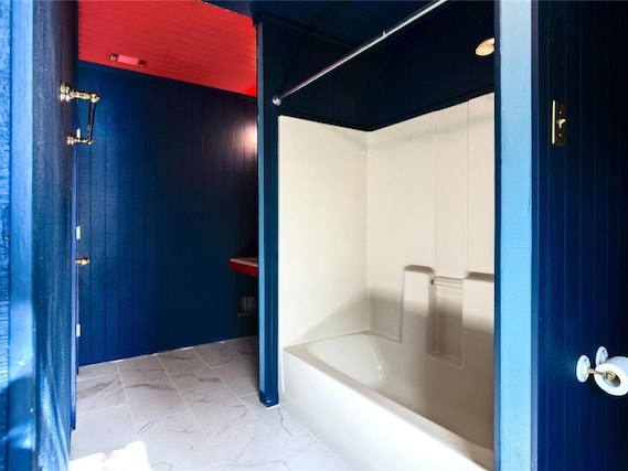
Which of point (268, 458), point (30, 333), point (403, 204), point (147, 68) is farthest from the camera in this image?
point (147, 68)

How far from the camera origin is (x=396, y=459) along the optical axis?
1405 millimetres

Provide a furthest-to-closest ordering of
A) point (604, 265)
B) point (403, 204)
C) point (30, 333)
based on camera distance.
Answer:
point (403, 204) → point (604, 265) → point (30, 333)

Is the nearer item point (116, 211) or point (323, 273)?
point (323, 273)

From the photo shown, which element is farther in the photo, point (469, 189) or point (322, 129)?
point (322, 129)

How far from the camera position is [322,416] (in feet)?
6.09

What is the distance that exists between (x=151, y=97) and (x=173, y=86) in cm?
23

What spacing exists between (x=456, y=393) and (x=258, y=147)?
6.34ft

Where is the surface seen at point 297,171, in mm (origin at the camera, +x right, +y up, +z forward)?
(-109, 432, 2319)

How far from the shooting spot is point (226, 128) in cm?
354

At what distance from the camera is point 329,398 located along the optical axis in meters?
1.80

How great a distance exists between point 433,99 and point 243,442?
233cm

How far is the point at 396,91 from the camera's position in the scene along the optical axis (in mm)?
2451

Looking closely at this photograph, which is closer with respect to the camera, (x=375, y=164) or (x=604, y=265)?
(x=604, y=265)

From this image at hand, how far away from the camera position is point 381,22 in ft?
7.37

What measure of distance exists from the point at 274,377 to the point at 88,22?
2.66 m

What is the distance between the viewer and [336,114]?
8.14 ft

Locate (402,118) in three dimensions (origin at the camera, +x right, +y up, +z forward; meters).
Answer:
(0.62, 0.83, 2.40)

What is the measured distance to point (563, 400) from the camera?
3.27 ft

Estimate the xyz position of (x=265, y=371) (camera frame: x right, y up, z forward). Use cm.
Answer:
(-32, -89, 227)

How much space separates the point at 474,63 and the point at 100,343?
3545mm

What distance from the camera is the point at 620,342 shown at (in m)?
1.27

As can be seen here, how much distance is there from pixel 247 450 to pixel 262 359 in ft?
1.91
